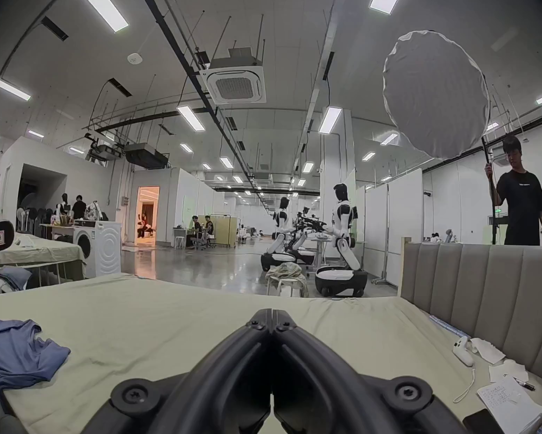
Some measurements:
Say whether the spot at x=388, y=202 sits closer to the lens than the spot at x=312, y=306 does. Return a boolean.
false
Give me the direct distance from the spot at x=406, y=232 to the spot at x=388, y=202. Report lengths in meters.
0.77 m
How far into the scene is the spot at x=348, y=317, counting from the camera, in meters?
0.77 m
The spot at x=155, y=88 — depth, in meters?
4.86 m
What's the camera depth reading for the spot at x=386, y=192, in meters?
3.25 m
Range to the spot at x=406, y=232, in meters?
2.54 m
